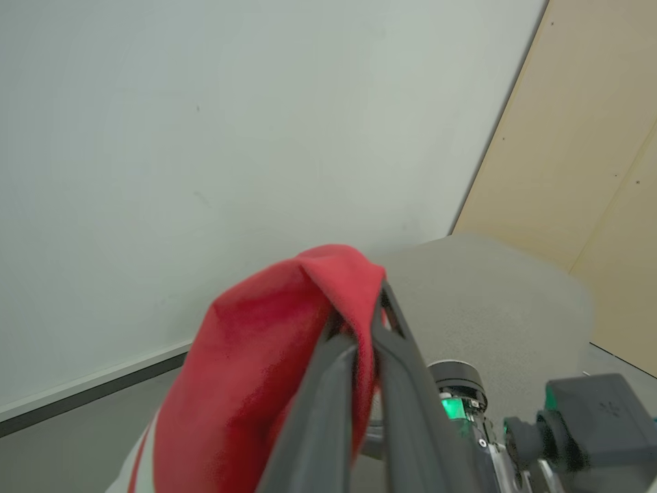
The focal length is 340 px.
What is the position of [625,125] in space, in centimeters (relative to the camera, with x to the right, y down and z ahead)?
(104.1, -42.8, 107.5)

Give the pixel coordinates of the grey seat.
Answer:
(486, 295)

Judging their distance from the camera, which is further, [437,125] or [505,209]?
[505,209]

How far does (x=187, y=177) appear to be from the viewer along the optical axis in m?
0.649

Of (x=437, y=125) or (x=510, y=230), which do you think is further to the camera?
(x=510, y=230)

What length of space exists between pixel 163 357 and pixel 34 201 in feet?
1.392

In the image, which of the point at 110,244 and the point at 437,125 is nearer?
the point at 110,244

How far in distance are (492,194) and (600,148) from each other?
0.441m

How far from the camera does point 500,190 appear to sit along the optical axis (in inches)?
56.98

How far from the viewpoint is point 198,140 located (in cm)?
63.6

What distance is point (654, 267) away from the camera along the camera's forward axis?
3.735 feet

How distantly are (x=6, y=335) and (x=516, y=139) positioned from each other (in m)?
1.671

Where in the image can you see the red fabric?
(247, 357)

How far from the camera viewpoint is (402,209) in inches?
49.85

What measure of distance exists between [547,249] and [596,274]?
212 millimetres

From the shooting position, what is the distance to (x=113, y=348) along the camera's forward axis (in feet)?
2.246

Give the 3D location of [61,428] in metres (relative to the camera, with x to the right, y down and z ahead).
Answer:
(-0.527, 0.359, 0.662)

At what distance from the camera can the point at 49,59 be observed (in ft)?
1.490

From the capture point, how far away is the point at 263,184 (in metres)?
0.775
